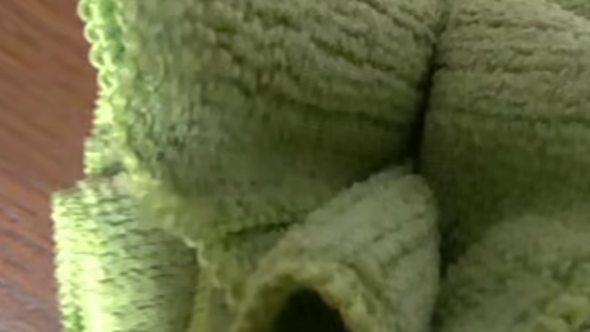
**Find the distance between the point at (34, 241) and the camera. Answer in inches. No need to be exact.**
6

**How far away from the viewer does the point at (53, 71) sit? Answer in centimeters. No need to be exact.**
16

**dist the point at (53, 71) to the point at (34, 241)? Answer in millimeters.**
45

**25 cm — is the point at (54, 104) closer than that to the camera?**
Yes.

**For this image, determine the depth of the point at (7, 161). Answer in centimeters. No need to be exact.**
15

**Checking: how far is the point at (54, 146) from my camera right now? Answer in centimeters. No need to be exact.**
16

